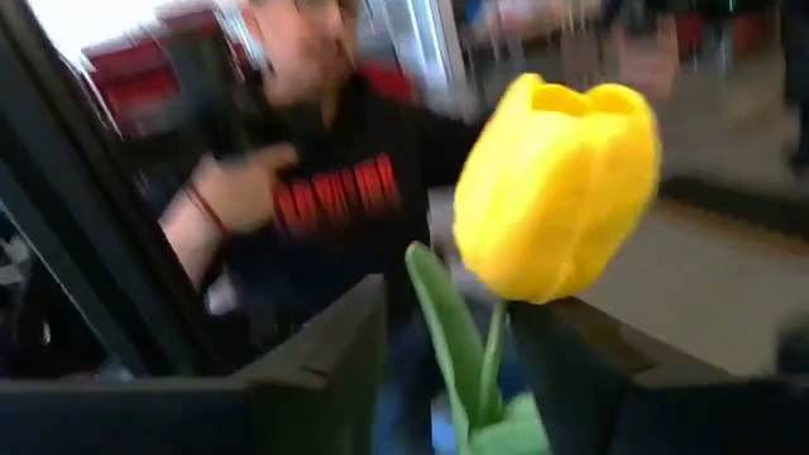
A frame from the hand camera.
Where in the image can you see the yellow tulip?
column 555, row 190
